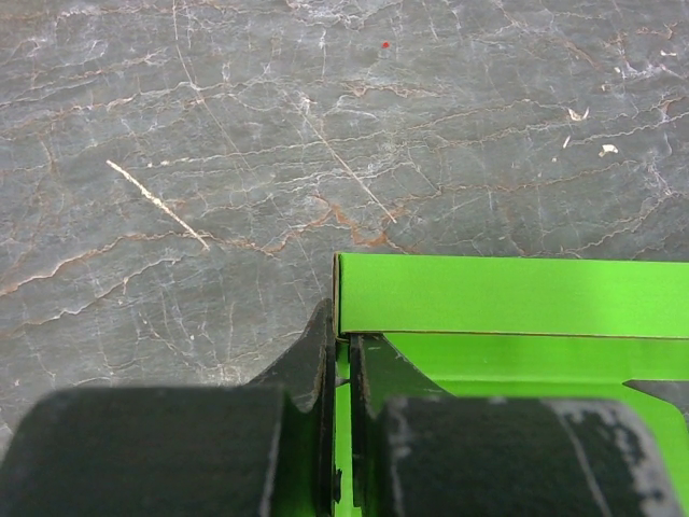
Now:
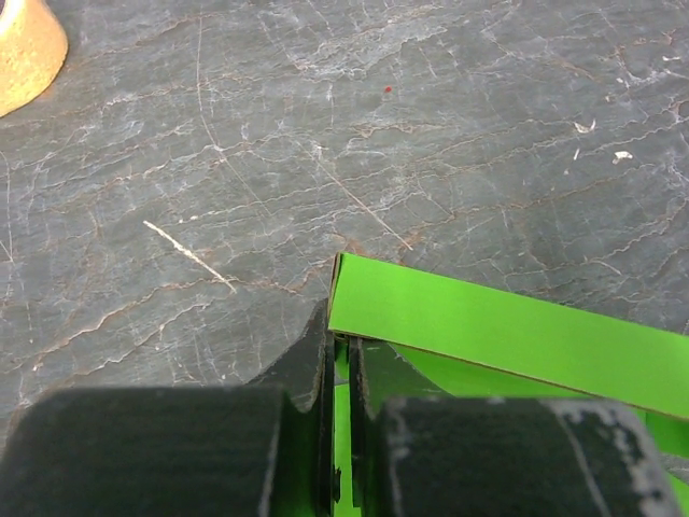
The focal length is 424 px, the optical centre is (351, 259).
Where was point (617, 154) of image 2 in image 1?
[604, 147]
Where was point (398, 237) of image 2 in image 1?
[383, 208]
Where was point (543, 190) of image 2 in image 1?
[530, 175]
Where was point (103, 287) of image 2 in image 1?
[59, 230]
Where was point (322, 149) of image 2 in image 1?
[310, 102]
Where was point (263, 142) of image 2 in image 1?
[246, 87]
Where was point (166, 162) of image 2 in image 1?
[134, 94]
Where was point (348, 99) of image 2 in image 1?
[342, 50]
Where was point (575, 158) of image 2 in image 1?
[564, 146]
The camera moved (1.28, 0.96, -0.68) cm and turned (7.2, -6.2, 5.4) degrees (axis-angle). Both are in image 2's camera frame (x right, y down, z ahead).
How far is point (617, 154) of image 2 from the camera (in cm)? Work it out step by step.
Match in image 1: (604, 147)
Lens distortion: small
Without the rotation = (604, 147) rotated by (-7.2, 6.2, -5.4) degrees = (652, 170)
Disparity in x = 652 - 617 = 35 px
Pixels from centre = 652 - 351 = 301 px
Depth = (focal length * move right - pixels from centre * move ahead) / disparity = (424 * 1.28 - 301 * (-0.68)) / 35 = (542.72 - (-204.68)) / 35 = 747.4 / 35 = 21.4 cm
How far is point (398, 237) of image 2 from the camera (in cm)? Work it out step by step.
Match in image 1: (383, 208)
Lens distortion: small
Without the rotation = (383, 208) rotated by (-7.2, 6.2, -5.4) degrees = (427, 256)
Disparity in x = 427 - 398 = 29 px
Pixels from centre = 427 - 351 = 76 px
Depth = (focal length * move right - pixels from centre * move ahead) / disparity = (424 * 1.28 - 76 * (-0.68)) / 29 = (542.72 - (-51.68)) / 29 = 594.4 / 29 = 20.5 cm
